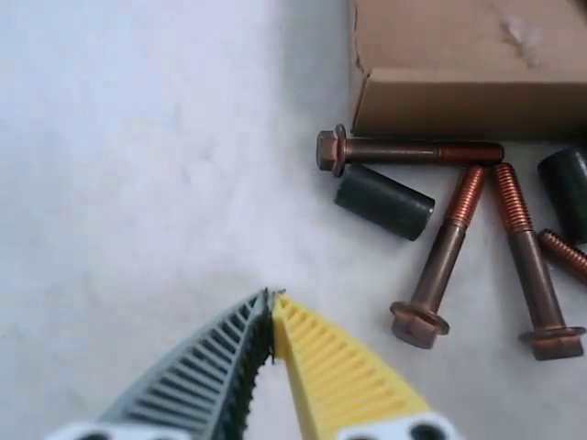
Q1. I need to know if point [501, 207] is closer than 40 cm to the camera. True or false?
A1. true

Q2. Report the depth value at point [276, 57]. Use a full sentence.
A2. Point [276, 57] has a depth from the camera of 19.4 cm.

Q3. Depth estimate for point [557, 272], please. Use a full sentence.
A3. Measured from the camera, point [557, 272] is 16.1 cm away.

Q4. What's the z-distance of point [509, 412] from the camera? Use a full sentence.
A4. Point [509, 412] appears at a camera distance of 14.5 cm.

